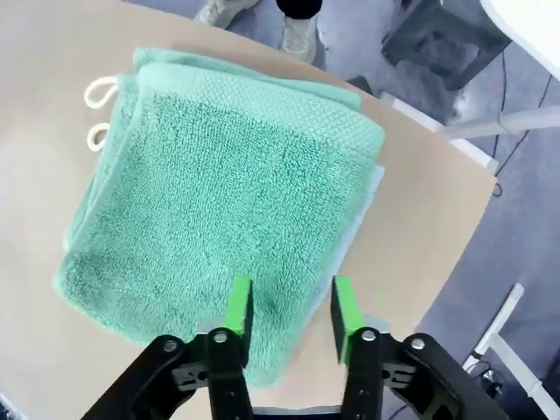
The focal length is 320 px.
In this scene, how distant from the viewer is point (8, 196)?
9.71 inches

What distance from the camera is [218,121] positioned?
16.0cm

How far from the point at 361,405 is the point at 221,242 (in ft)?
0.399

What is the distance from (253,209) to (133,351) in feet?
0.652

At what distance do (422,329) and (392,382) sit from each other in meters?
1.225

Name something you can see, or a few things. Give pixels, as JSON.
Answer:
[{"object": "blue towel", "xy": [368, 199]}]

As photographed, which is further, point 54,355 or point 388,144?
point 54,355

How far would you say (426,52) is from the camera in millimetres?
904

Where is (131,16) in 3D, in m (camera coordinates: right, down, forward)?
(-0.125, -0.168, 0.207)

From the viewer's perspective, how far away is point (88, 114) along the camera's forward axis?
0.733 ft

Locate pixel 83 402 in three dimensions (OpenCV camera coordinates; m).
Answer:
(-0.240, 0.223, 0.284)

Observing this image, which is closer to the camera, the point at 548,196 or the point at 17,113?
the point at 17,113

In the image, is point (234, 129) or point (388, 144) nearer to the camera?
point (234, 129)

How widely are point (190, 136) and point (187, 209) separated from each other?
0.136 feet

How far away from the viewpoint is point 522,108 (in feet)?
3.128

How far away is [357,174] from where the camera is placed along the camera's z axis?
14.6 centimetres

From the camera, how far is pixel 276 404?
0.252 m

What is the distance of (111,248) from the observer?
0.584ft
